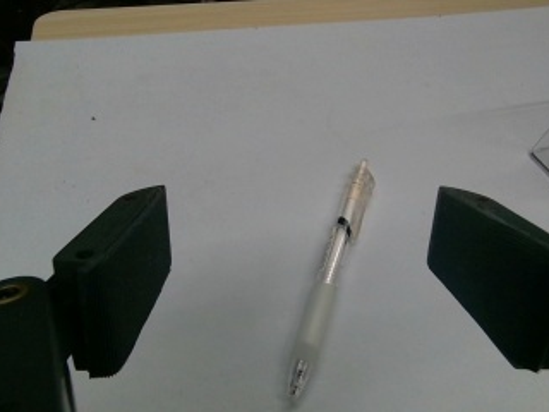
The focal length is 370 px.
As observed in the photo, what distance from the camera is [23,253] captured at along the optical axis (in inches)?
7.56

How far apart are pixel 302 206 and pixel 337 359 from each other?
0.089 meters

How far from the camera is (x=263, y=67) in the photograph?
12.16 inches

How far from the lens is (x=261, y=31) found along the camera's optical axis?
343 mm

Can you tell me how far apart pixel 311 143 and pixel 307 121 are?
23 millimetres

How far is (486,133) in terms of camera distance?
28.0cm

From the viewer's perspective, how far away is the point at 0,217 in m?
0.205

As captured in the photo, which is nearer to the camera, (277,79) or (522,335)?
(522,335)

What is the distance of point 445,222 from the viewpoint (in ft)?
0.330

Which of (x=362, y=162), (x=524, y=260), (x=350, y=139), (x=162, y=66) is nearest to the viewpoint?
(x=524, y=260)

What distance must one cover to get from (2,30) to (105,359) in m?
1.549

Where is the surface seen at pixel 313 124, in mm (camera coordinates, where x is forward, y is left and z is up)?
(270, -28, 59)

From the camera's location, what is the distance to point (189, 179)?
0.755 ft

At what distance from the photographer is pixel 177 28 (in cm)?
37.2

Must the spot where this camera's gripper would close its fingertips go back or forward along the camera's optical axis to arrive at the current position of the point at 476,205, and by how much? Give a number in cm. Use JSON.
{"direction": "back", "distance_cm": 2.2}

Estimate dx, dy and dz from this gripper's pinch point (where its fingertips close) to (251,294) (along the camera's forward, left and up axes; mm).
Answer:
(74, 22, -37)

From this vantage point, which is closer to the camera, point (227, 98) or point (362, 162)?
point (362, 162)

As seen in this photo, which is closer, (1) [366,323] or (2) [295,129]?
(1) [366,323]

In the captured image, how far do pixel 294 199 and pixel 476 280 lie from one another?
0.468 feet

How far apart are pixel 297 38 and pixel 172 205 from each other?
21.2cm

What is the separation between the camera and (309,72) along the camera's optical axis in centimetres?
30.9

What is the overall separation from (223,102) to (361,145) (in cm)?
10.6

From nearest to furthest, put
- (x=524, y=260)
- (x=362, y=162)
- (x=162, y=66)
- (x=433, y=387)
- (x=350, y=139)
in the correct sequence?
(x=524, y=260), (x=433, y=387), (x=362, y=162), (x=350, y=139), (x=162, y=66)

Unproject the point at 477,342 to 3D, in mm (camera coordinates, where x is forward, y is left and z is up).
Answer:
(181, -100, -67)

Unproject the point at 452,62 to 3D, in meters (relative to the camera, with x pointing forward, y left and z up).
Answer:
(0.336, -0.161, 0.130)

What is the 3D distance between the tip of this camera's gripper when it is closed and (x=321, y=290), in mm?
84

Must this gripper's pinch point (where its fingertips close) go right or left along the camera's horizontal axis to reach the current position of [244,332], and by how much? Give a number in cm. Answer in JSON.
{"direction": "left", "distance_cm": 2.4}
